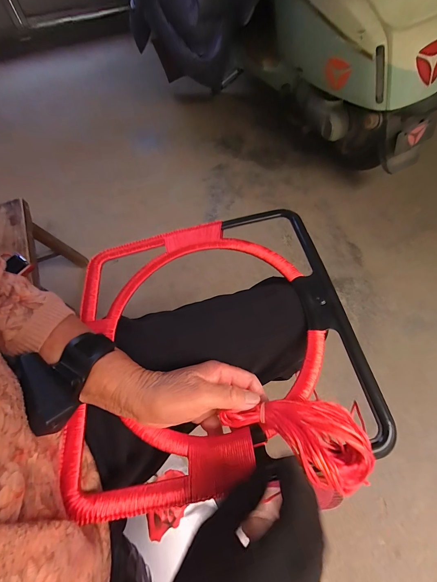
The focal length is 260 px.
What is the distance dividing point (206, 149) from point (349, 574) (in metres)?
1.598

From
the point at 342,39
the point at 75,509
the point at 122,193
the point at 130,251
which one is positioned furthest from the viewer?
the point at 122,193

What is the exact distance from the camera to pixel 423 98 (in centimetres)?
73.3

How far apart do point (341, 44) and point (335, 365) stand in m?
0.859

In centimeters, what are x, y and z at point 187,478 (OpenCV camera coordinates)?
(-2.9, 17.8, 24.9)

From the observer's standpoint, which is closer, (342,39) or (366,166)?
(342,39)

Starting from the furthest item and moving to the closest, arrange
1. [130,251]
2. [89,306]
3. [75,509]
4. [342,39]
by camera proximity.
1. [342,39]
2. [130,251]
3. [89,306]
4. [75,509]

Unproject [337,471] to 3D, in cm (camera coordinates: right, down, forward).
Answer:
(9.8, 14.9, 21.8)

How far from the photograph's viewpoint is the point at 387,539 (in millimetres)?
609

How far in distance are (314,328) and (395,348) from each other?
2.328ft

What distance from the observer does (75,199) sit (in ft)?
4.348

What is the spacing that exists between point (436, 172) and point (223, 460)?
1360mm

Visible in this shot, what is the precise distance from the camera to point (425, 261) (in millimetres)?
980

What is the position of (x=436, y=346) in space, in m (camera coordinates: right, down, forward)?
(0.682, 0.175, 0.826)

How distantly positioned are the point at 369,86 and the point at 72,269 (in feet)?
3.716

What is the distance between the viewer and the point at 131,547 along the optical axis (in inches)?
12.99

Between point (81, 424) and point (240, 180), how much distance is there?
1119 millimetres

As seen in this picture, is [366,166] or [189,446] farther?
[366,166]

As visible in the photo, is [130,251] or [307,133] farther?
[307,133]

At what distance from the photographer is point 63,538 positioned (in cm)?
19.4

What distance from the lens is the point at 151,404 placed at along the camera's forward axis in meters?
0.235

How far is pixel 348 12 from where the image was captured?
26.12 inches

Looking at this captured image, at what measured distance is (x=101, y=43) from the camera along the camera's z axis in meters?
1.957
